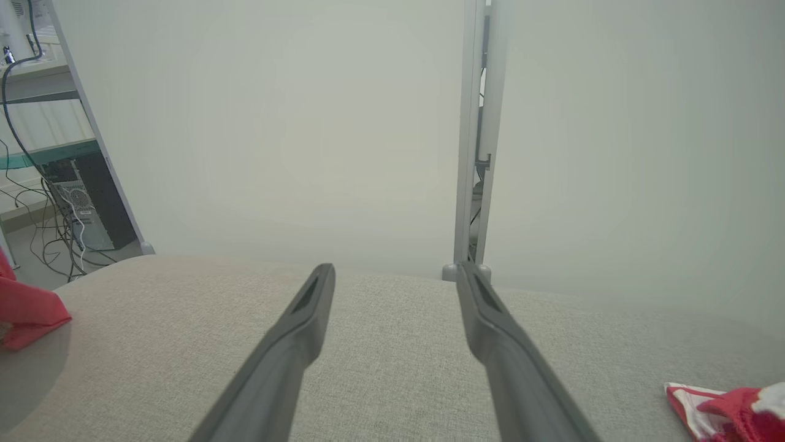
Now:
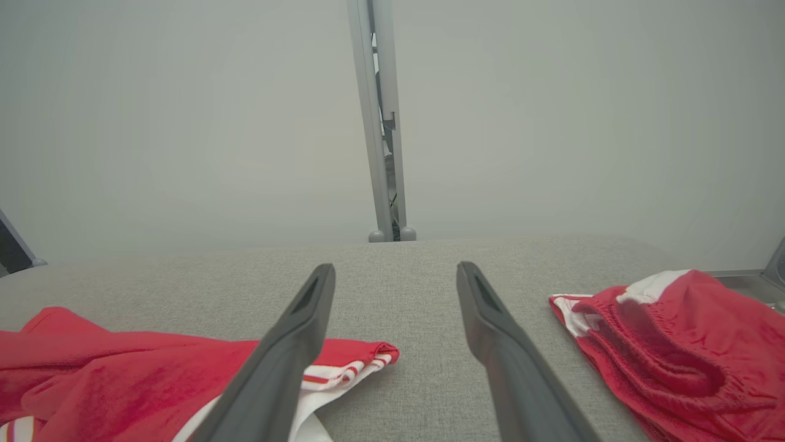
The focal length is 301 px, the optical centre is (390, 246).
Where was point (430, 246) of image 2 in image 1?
[523, 299]
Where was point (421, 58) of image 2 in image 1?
[527, 104]
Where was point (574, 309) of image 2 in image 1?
[699, 408]
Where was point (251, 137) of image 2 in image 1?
[349, 161]
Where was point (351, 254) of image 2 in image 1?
[442, 294]
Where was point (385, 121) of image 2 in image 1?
[479, 161]
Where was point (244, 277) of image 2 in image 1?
[343, 300]
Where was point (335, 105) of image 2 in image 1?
[433, 140]
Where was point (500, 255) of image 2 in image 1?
[602, 322]
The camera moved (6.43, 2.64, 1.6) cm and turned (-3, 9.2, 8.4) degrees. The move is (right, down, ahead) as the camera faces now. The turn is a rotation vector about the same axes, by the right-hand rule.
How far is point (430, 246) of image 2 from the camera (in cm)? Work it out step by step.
In image 1: (523, 299)
Lens distortion: small
With the camera's turn undone = (523, 299) rotated by (3, -9.2, -8.4) degrees = (473, 265)
Shift in x = 473 - 430 = 43 px
Pixels from centre = 473 - 390 = 83 px
Depth = (focal length * move right - pixels from centre * move ahead) / shift = (301 * 6.43 - 83 * 1.6) / 43 = (1935.43 - 132.8) / 43 = 1802.63 / 43 = 41.9 cm
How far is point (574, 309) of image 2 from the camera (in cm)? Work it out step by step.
In image 1: (699, 408)
Lens distortion: too large to triangulate
Depth by eye ≈ 23.8 cm
